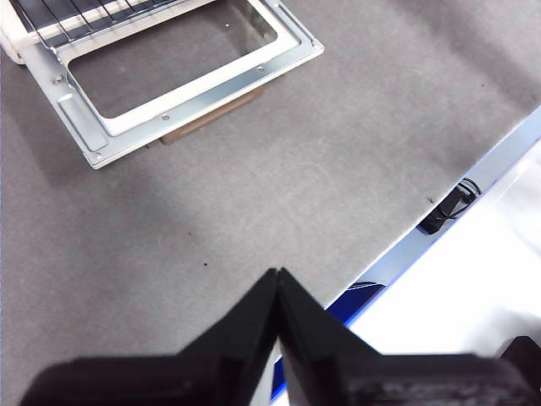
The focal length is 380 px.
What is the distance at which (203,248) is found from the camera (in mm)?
395

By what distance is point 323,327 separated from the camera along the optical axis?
0.292ft

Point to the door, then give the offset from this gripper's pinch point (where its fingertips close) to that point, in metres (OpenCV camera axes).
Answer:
[102,139], offset (-0.168, -0.091, 0.246)

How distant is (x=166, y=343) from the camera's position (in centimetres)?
35.8

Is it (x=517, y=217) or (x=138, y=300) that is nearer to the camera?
(x=138, y=300)

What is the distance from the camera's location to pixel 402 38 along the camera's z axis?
1.780 ft

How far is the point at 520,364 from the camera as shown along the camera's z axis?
39.1cm

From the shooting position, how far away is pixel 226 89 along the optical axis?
41.3 centimetres

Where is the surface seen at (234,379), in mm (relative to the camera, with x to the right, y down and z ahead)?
(-7, 31, 68)

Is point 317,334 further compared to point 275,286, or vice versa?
point 275,286

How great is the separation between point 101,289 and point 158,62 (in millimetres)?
273

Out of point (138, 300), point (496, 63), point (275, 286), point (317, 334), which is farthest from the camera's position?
point (496, 63)

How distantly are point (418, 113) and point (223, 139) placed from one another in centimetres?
25.6

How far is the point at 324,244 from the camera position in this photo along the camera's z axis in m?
0.416

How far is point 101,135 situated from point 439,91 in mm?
423

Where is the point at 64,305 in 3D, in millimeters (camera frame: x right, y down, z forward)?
(-196, 95, 357)

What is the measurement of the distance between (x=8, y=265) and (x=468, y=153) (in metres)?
0.526

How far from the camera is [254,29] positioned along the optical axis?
0.506 metres
